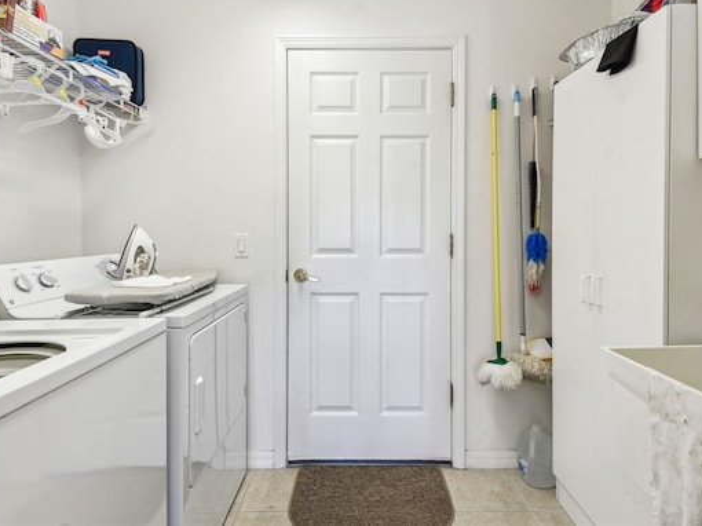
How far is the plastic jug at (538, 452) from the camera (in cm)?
201.0
